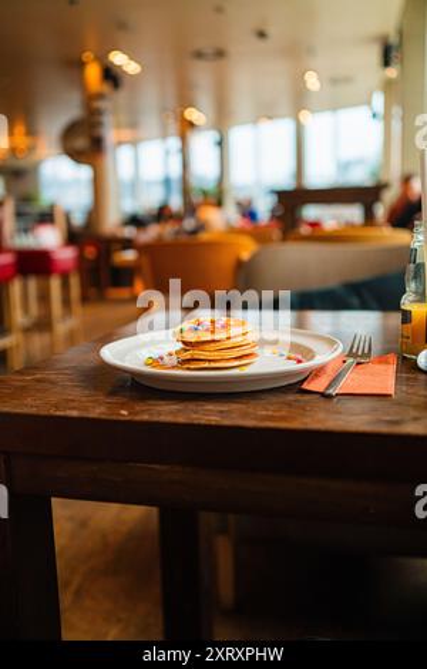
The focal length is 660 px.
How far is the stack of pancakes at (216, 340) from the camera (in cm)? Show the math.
Endpoints: (174, 351), (257, 351)
Physical size ≈ 10.7 cm
Size in pixels = 257 - 174 = 83 px
Depth = focal length * physical size / size in pixels = 660 * 10.7 / 83 = 85.1 cm
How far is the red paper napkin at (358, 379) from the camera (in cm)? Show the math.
Endpoints: (302, 383), (395, 383)
Physical size ≈ 12.3 cm
Size in pixels = 395 - 302 = 93 px
Depth = focal length * physical size / size in pixels = 660 * 12.3 / 93 = 87.3 cm
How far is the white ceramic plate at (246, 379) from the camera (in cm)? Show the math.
Endpoints: (99, 352), (342, 352)
Physical size ≈ 31.4 cm
Size in pixels = 342 - 99 = 243 px
Depth = focal length * physical size / size in pixels = 660 * 31.4 / 243 = 85.3 cm
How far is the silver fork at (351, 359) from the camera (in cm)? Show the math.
Endpoints: (368, 335), (333, 396)
Physical size ≈ 10.4 cm
Size in pixels = sqrt((368 - 333)^2 + (396 - 335)^2) = 70 px
Depth = focal length * physical size / size in pixels = 660 * 10.4 / 70 = 98.1 cm
